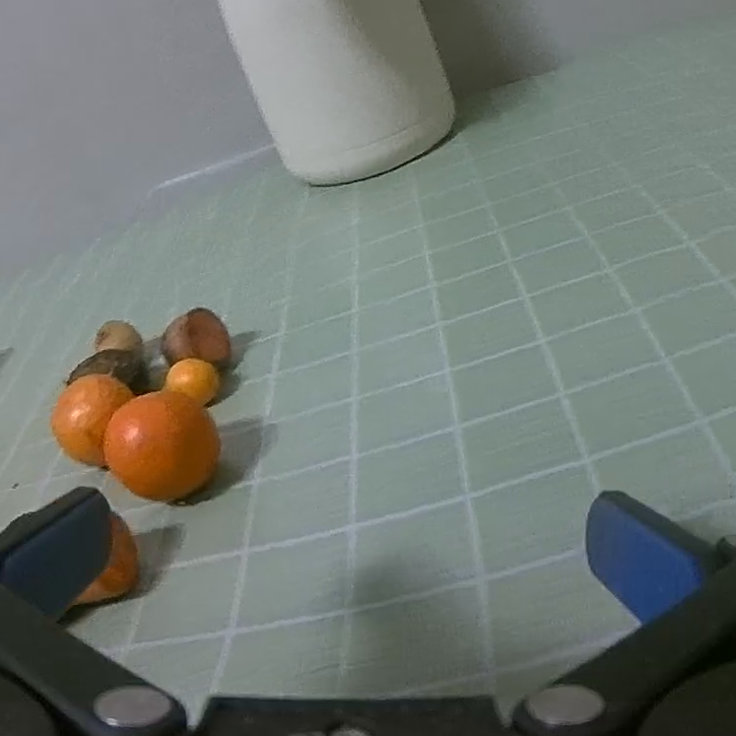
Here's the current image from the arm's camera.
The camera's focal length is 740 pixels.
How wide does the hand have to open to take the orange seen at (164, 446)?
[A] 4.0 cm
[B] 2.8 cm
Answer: A
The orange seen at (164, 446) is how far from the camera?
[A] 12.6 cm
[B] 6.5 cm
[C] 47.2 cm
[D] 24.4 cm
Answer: D
